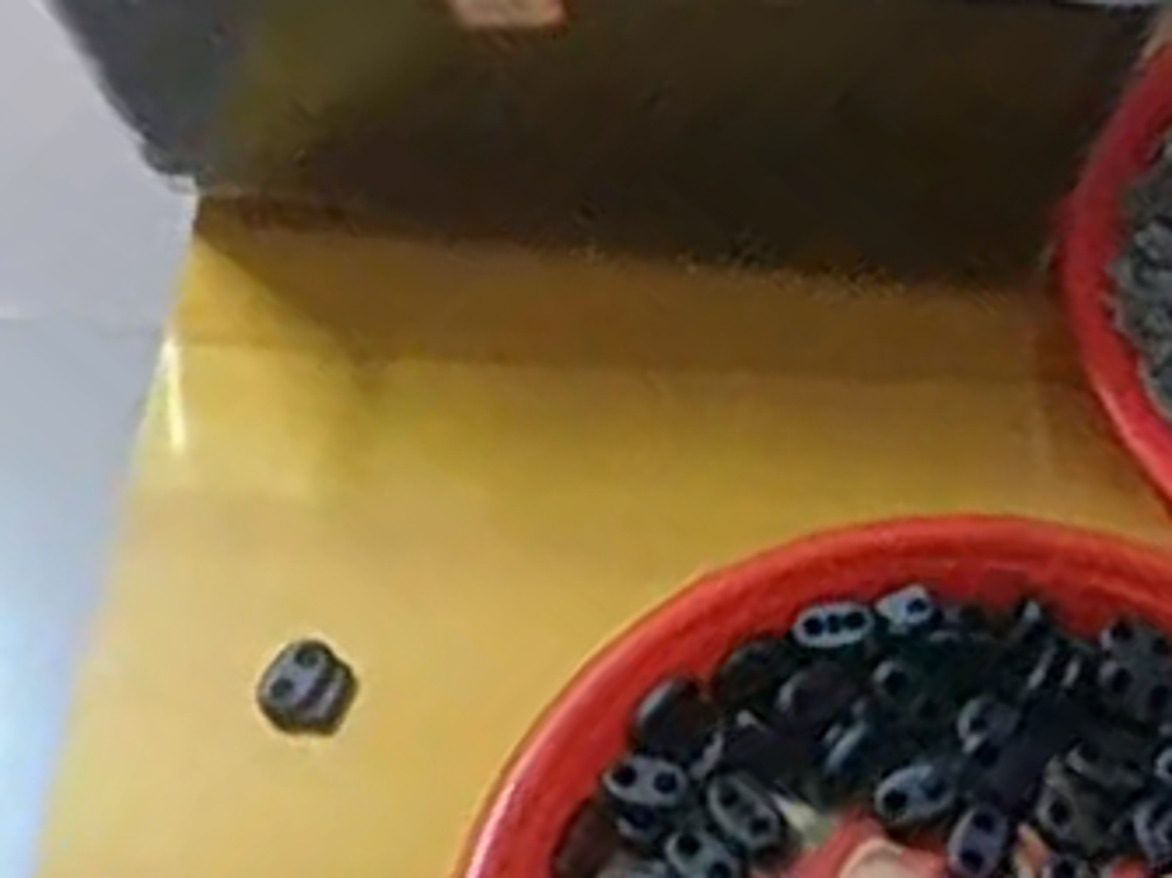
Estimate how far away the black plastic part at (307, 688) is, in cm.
51.2
